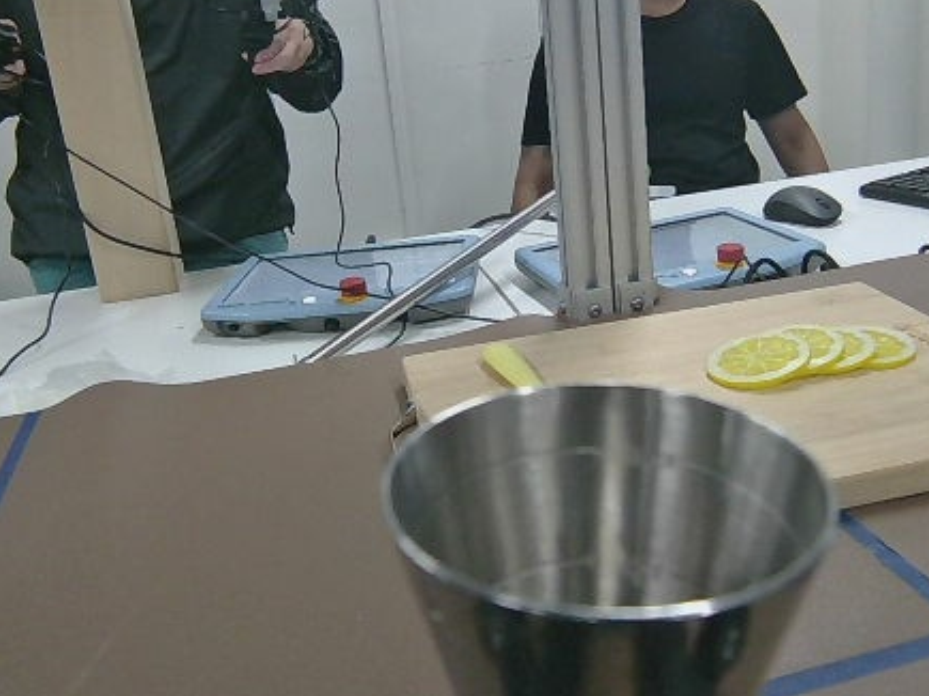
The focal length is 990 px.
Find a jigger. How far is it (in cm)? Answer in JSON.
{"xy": [616, 543], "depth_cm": 16.1}
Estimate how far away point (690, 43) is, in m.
1.874
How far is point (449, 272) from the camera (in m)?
1.049
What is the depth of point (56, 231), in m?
1.499
